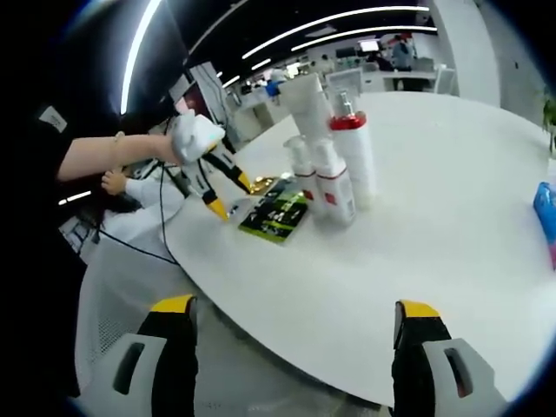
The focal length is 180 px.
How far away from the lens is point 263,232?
291 millimetres

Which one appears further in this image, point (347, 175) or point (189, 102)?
point (189, 102)

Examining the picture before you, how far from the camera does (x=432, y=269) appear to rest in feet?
0.484

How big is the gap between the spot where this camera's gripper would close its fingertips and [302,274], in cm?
8.6

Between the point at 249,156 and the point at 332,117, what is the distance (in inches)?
18.32

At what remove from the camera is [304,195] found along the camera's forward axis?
23.6cm

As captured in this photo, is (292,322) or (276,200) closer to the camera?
(292,322)

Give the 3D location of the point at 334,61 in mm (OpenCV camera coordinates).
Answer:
(1128, -3798, 3215)

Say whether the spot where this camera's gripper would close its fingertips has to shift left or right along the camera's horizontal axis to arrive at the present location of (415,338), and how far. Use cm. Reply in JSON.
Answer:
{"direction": "right", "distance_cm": 4.4}

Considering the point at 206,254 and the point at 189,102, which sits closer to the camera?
the point at 206,254

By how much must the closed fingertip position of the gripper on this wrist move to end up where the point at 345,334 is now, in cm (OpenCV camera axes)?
(4.3, 5.9, 1.5)

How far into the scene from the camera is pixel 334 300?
17.5 centimetres

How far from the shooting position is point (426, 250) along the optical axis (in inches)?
6.51

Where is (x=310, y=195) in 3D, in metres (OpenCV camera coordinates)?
(0.027, -0.025, 0.228)

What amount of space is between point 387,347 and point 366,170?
19.5 centimetres

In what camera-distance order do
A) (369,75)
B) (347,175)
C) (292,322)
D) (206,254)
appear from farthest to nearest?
1. (369,75)
2. (206,254)
3. (347,175)
4. (292,322)

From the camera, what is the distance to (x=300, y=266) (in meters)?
0.223

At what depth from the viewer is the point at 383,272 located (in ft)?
0.570

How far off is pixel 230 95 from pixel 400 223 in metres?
4.610

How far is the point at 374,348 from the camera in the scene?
121 mm

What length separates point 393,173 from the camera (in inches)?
10.97

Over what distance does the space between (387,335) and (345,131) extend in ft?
0.694

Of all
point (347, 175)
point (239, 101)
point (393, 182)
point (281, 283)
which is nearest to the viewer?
point (347, 175)

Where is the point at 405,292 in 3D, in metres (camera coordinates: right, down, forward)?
(0.118, 0.078, 0.147)

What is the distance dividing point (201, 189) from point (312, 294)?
0.815 feet

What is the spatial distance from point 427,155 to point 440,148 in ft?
0.190

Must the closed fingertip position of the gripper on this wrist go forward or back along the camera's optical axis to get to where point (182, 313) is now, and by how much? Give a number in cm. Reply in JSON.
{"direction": "back", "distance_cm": 5.4}
